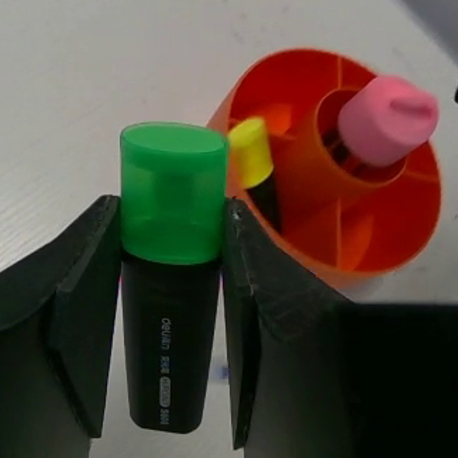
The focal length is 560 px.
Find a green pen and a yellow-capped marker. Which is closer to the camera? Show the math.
Green pen: at (172, 162), depth ≈ 12.5 cm
Yellow-capped marker: at (248, 138), depth ≈ 30.7 cm
Compare the depths: 12.5 < 30.7
Answer: green pen
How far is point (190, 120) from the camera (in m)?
0.423
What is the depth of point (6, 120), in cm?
37.5
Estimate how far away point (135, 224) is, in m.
0.132
